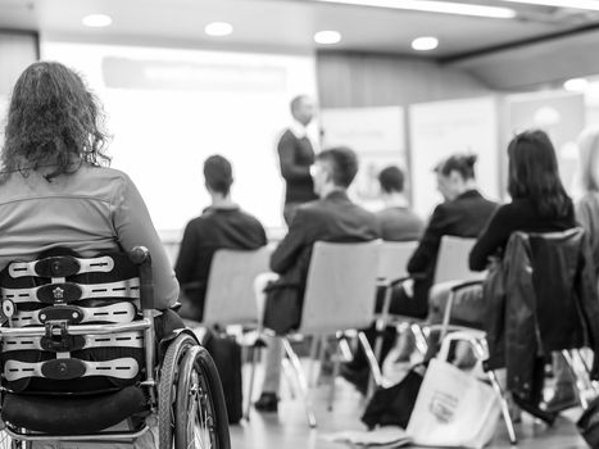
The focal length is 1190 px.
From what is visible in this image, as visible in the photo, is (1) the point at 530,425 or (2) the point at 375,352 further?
(2) the point at 375,352

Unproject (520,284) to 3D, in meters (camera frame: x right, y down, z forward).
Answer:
(0.87, 0.24, 4.66)

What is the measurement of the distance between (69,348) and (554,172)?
8.99ft

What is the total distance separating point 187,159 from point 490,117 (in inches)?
111

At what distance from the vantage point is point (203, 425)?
3029 mm

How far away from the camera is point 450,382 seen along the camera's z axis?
4.65 meters

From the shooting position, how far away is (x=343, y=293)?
5.60m

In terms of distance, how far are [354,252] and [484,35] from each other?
5.83 metres

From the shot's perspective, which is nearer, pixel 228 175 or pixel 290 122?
pixel 228 175

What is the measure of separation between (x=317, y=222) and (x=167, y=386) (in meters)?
3.03

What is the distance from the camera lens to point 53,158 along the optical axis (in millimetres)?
2849

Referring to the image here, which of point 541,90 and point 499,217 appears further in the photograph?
point 541,90

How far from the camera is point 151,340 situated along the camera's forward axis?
9.13 feet

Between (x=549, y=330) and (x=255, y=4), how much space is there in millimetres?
4791

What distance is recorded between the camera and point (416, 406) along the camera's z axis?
15.6ft

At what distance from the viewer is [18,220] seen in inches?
112

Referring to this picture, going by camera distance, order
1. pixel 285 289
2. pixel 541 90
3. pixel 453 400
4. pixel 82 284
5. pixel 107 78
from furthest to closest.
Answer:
pixel 541 90, pixel 107 78, pixel 285 289, pixel 453 400, pixel 82 284

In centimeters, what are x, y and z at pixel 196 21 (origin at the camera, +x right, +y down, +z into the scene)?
(-82, -163, 952)

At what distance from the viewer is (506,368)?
476cm

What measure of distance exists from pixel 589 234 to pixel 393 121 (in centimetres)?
571

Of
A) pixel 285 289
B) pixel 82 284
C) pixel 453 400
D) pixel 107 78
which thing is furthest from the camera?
pixel 107 78

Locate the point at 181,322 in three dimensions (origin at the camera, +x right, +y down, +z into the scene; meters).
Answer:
(-0.30, 0.25, 2.99)

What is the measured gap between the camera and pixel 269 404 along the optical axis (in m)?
5.97
